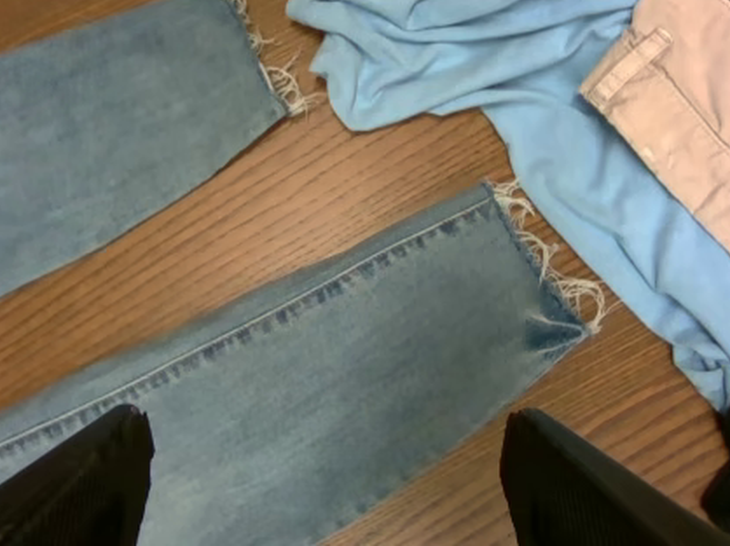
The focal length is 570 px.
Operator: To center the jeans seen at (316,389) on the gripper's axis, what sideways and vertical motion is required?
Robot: 0.3 in left and 6.7 in down
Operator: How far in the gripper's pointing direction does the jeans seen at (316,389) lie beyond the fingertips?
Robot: around 8.4 in
